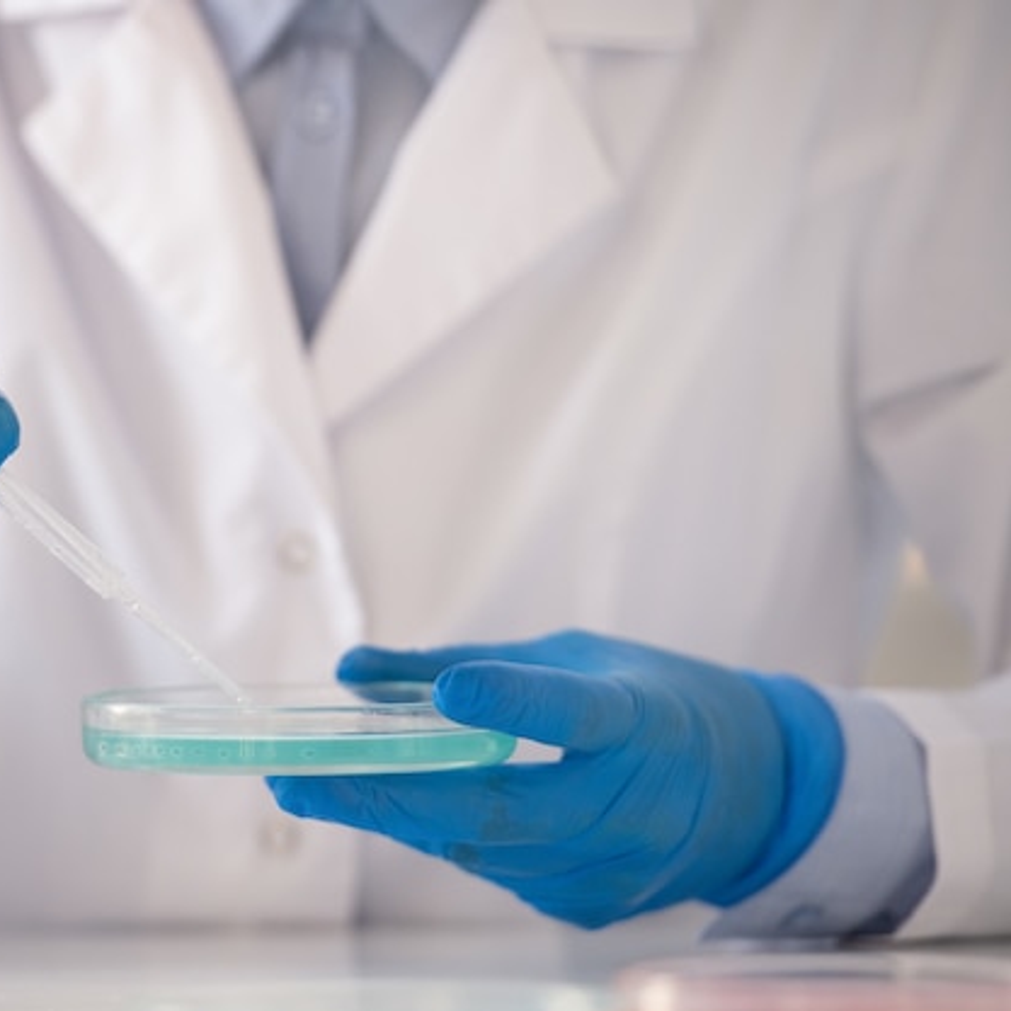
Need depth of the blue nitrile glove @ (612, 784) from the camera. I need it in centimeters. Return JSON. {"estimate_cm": 68.9}
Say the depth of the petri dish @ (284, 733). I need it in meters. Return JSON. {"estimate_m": 0.624}
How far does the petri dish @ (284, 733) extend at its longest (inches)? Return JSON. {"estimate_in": 3.6}
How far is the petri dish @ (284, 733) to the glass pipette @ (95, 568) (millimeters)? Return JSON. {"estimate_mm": 75}
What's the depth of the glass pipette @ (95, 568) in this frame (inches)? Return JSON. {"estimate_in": 26.6}
